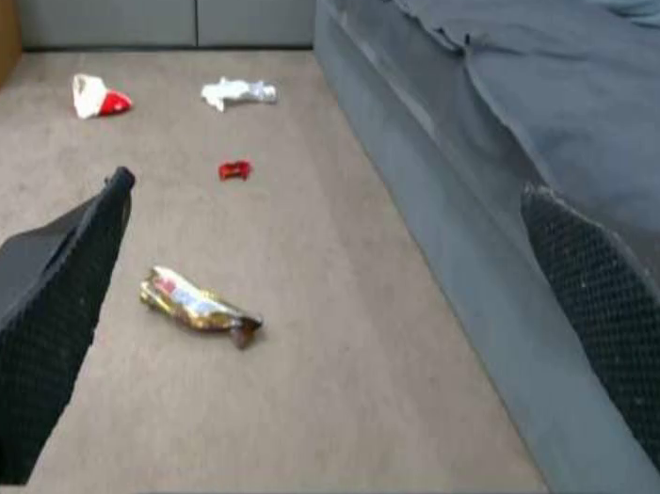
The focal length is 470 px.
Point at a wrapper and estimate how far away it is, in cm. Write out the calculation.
Location: (199, 307)
Endpoints: (143, 279), (254, 337)
Span in the image = √((254 - 143)² + (337 - 279)²) = 125 px
Physical span ≈ 18.6 cm
Distance from the camera = focal length · physical span / span in the image = 470 · 18.6 / 125 = 69.9 cm
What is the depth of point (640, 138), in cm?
45.1
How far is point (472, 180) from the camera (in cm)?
59.8
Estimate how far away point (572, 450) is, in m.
0.48
